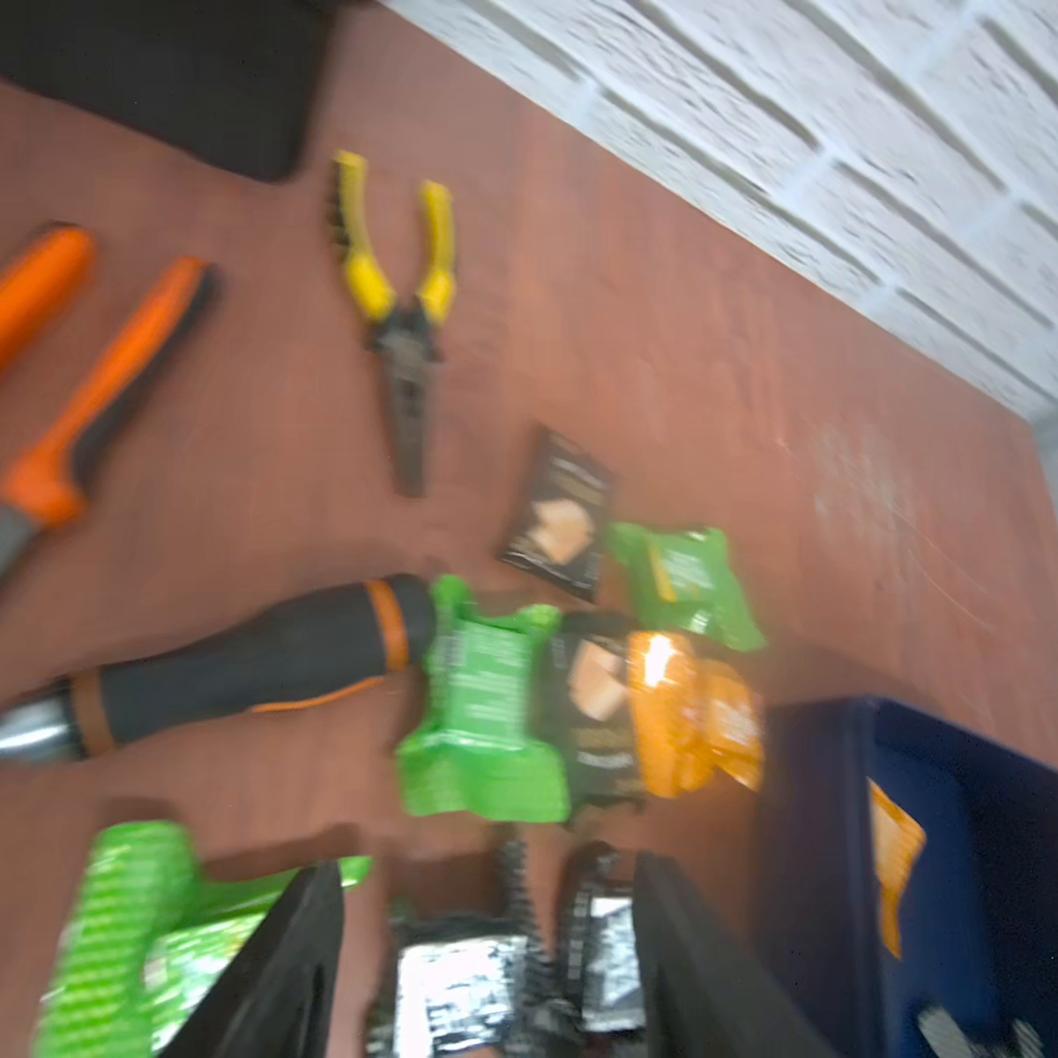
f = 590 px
depth to the screwdriver = 19.2 centimeters.
width (the black packet near 555,541) = 4.4 centimeters.
camera proximity the black packet near 555,541 vs the green packet near 473,762 = The green packet.
